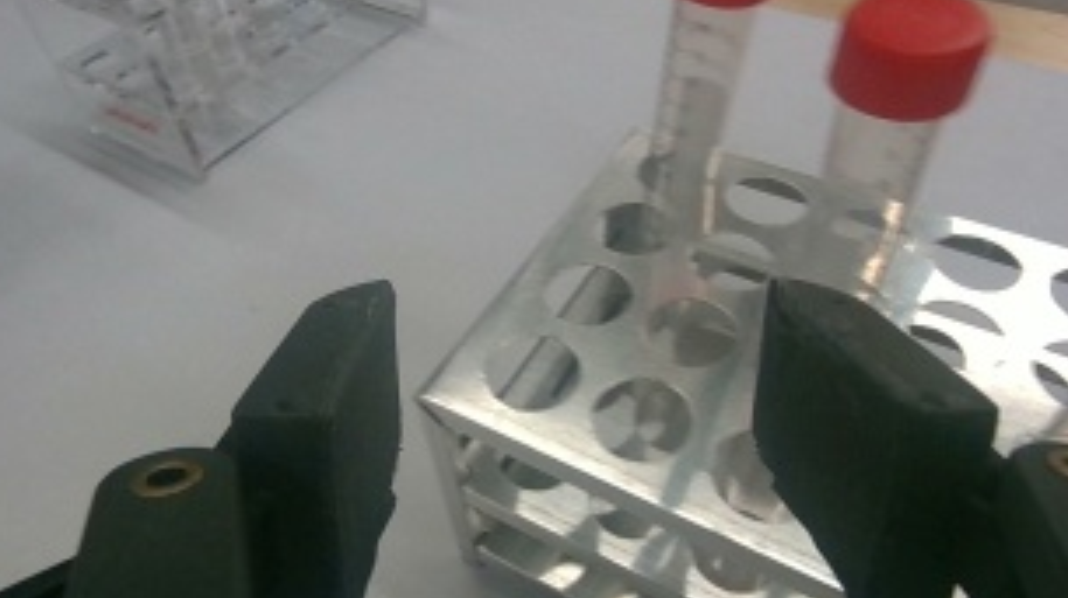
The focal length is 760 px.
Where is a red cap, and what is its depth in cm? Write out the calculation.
Location: (915, 40)
Opposite edges: (841, 33), (976, 71)
Size in pixels = √((976 - 841)² + (71 - 33)²) = 140 px
Real size ≈ 2.0 cm
Depth = focal length × real size / size in pixels = 760 × 2.0 / 140 = 10.9 cm
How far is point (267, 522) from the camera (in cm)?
7.6
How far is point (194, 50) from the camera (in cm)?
29.0
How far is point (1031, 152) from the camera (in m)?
0.302
